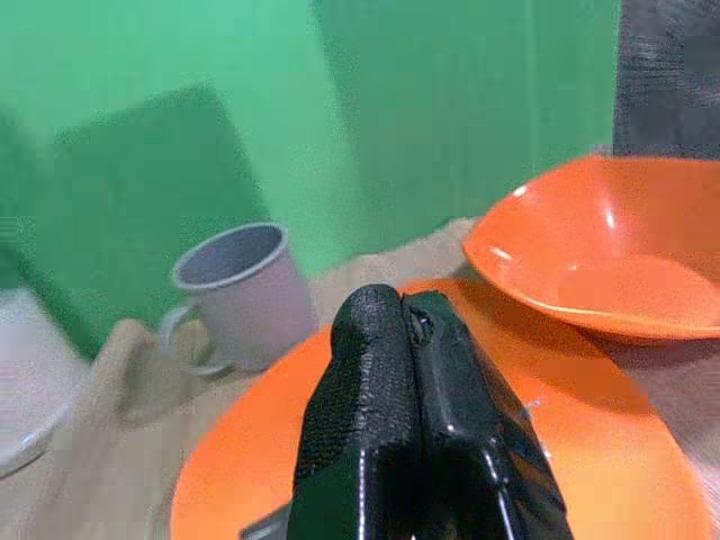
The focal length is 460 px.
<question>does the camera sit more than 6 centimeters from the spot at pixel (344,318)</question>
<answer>yes</answer>
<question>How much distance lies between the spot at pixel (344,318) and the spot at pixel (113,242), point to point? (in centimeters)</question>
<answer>roughly 33.7 centimeters</answer>
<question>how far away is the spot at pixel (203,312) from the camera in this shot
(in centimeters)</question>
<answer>28.6 centimeters, roughly.</answer>
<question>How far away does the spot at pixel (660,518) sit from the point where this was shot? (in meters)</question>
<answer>Around 0.169 meters.</answer>
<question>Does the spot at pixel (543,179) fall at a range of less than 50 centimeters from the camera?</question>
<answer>yes</answer>
